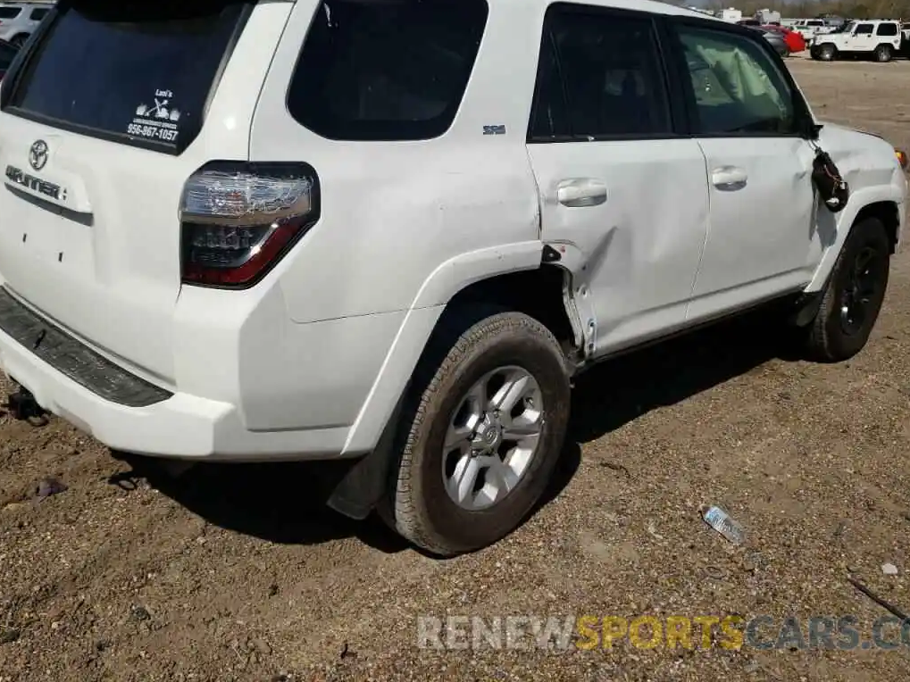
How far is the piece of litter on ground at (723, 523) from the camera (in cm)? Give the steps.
Opposite edges: (706, 509), (743, 541)
Physical size ≈ 17.9 cm
Size in the image = sqrt((743 - 706)^2 + (541 - 509)^2) = 49 px
Focal length ≈ 930 px
Distance from the camera = focal length * physical size / size in the image = 930 * 17.9 / 49 = 339.7 cm
